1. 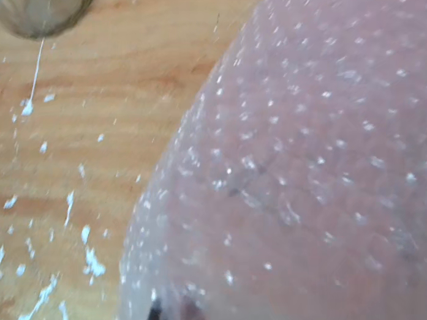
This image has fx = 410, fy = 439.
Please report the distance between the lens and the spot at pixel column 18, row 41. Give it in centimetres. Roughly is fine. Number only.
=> 38
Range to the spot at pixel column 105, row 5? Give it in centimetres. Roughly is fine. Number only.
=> 36
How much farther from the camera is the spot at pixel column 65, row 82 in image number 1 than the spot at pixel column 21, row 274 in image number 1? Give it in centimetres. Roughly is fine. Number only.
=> 5
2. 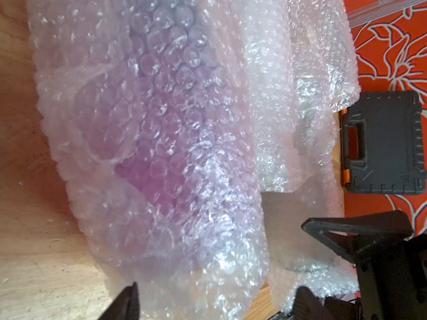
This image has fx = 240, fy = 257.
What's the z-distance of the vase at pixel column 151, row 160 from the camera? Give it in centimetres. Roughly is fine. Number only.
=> 12
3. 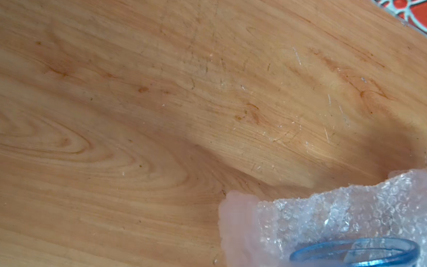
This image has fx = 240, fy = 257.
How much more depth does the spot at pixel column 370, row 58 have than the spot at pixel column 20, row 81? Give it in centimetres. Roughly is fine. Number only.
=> 11
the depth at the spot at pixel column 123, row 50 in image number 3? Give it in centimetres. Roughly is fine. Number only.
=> 25
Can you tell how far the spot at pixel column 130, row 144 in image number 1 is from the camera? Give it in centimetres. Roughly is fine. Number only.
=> 30
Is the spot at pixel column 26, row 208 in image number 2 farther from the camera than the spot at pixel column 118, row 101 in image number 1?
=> No.
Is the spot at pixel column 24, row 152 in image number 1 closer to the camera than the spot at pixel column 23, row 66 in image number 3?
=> No.
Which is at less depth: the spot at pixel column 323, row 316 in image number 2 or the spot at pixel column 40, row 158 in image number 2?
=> spot at pixel column 323, row 316 in image number 2
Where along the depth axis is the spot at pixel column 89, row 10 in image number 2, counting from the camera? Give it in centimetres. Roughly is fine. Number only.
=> 12
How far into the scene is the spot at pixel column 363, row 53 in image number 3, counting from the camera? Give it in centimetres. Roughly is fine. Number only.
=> 33
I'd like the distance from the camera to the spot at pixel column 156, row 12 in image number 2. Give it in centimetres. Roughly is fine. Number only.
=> 11
